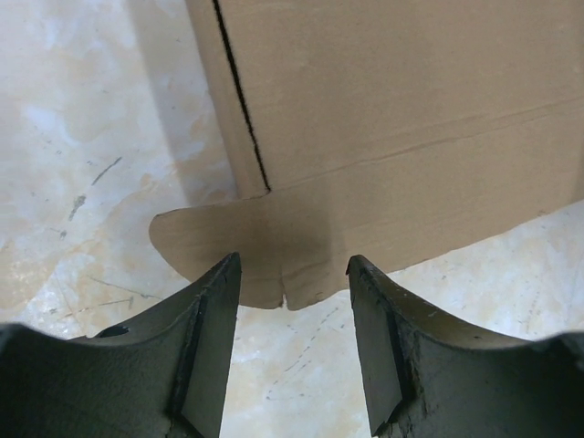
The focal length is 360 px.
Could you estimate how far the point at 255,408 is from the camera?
20.8 cm

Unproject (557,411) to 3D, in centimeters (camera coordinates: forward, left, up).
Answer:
(3.7, -2.7, -2.0)

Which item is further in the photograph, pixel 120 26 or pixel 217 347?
pixel 120 26

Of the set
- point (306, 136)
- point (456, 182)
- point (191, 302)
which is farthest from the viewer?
point (456, 182)

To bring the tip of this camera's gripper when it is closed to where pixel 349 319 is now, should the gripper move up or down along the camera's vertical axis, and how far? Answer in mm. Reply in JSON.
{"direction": "down", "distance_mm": 43}

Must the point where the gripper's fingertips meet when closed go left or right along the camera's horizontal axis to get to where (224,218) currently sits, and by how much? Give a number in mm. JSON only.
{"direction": "left", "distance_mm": 34}

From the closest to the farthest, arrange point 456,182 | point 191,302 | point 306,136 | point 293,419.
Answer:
point 191,302, point 306,136, point 456,182, point 293,419

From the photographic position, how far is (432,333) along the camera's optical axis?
0.238 feet

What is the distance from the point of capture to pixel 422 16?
15.6 cm

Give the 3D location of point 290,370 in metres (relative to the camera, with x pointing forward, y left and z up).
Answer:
(0.213, 0.004, -0.090)

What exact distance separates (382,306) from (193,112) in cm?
14.7

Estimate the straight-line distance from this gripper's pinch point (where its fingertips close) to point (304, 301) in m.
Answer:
0.029

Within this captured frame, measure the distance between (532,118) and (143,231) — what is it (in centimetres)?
20.6

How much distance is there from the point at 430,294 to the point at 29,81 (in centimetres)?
25.6

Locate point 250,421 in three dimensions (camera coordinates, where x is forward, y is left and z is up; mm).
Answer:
(208, 27, -119)

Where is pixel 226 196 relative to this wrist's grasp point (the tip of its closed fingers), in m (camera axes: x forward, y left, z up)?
(0.048, 0.040, 0.032)

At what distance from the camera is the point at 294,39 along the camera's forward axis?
14.3cm

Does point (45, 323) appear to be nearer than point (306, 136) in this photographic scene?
No

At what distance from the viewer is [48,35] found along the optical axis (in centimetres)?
17.0

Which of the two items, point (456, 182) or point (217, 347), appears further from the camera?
point (456, 182)

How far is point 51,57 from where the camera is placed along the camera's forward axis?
0.171 m

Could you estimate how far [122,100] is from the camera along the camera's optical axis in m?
0.180

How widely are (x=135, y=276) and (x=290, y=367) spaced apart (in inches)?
4.08

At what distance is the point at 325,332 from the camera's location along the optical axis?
0.715 feet

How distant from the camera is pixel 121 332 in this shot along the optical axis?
0.073 metres

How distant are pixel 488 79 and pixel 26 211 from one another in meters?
0.231

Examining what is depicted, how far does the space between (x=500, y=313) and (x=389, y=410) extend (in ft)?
0.685
